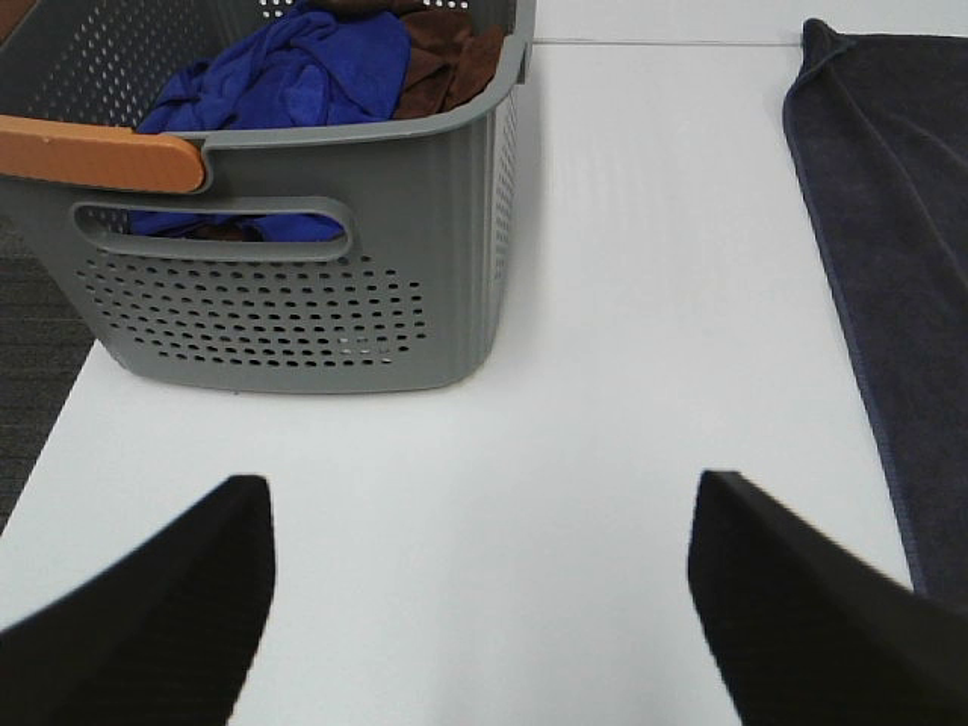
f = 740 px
Q: How far does the hand need to go straight ahead to be even with the grey perforated basket seen at (303,288)? In cm, please.
A: 24.0 centimetres
Q: For alignment with the grey perforated basket seen at (303,288), what lateral step should the arm take? In cm, please.
A: left by 8.1 centimetres
